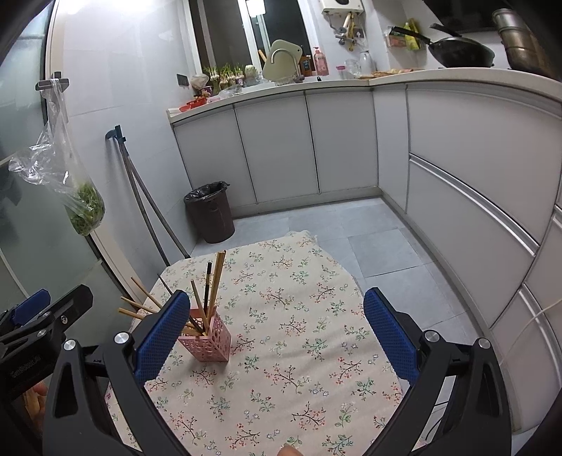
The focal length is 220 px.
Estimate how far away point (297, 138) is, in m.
1.177
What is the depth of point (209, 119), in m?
1.111
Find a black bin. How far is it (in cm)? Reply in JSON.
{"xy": [207, 206], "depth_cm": 114.2}
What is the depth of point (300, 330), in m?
0.415
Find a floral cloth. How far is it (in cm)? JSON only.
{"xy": [309, 379], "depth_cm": 31.8}
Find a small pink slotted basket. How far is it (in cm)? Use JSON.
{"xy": [213, 347], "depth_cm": 34.6}
